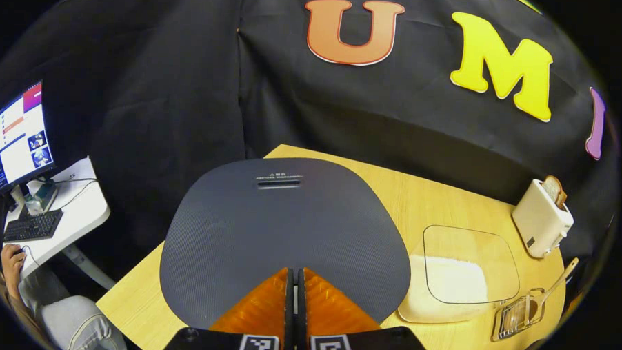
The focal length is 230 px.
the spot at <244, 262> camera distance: 129mm
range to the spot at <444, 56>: 422mm
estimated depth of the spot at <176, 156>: 724mm
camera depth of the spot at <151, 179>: 689mm
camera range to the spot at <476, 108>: 438mm
